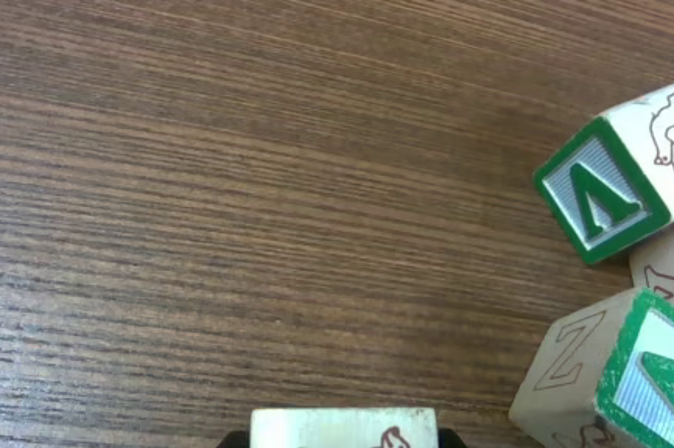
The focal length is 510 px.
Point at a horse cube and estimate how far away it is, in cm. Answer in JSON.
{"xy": [651, 162], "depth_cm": 11.4}
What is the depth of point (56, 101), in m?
0.122
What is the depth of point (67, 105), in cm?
12.2
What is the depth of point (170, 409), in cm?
10.5
